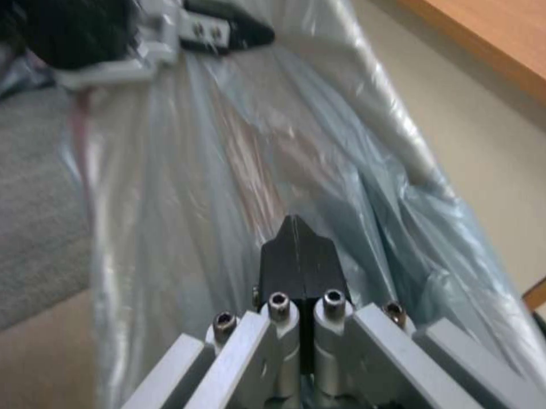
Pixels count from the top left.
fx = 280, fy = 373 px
**Question:** Work out how far pixel 441,134 is from the camera's viewpoint.
**Answer:** That's 33.3 cm.

**Question:** I'd like the distance from the camera to pixel 525,258.
**Answer:** Roughly 29.0 cm.

**Question:** Find the distance between pixel 451,96 and the camera.
**Answer:** That's 31.1 cm.

**Question:** For pixel 390,35 and pixel 472,30, which is farther from the camera?
**Answer:** That's pixel 390,35.

**Question:** What distance is pixel 447,104 from the camera at?
**Answer:** Depth: 31.6 cm.

